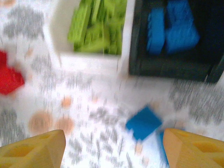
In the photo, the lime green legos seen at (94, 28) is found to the left of the gripper.
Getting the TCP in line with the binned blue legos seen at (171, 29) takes 10 cm right and 6 cm up.
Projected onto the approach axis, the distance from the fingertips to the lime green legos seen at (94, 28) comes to 17 cm.
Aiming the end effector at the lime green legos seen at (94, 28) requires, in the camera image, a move up.
